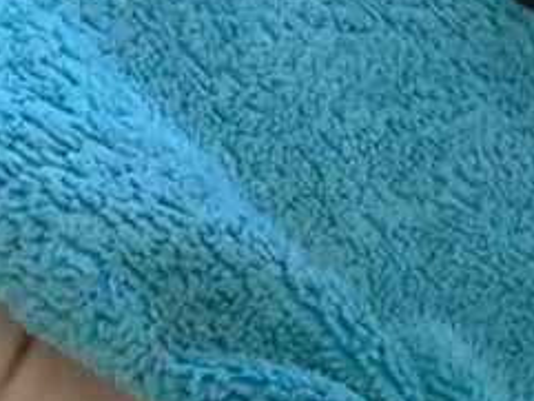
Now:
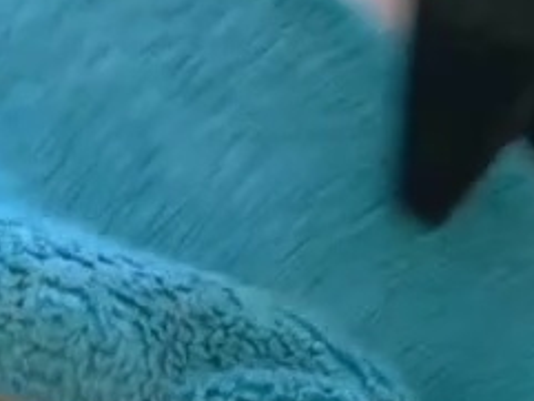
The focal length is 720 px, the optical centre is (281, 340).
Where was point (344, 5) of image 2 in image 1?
out of view
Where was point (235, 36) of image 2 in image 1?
out of view
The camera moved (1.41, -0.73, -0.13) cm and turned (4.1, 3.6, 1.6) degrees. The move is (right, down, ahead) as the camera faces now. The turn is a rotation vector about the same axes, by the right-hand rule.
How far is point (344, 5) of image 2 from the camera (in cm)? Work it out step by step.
In image 1: out of view, so can't triangulate
Depth by eye ≈ 14.2 cm
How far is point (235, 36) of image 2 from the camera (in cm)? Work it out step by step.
In image 1: out of view, so can't triangulate
Depth by eye ≈ 13.7 cm
